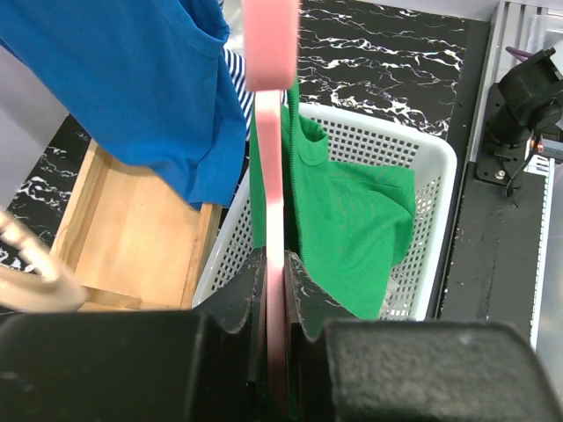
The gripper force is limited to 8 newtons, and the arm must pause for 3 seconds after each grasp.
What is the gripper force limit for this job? The gripper force is limited to 8 newtons.
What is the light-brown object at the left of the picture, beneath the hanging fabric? A wooden tray or box
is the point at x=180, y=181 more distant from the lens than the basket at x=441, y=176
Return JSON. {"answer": true}
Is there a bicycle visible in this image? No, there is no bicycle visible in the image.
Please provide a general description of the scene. The view from the gripper shows pieces of blue and green fabric over a white perforated basket and a light wooden tray. These rest on a black surface with white marble-like veining. Part of a dark mechanical device mounted on a metallic frame is visible along one side.
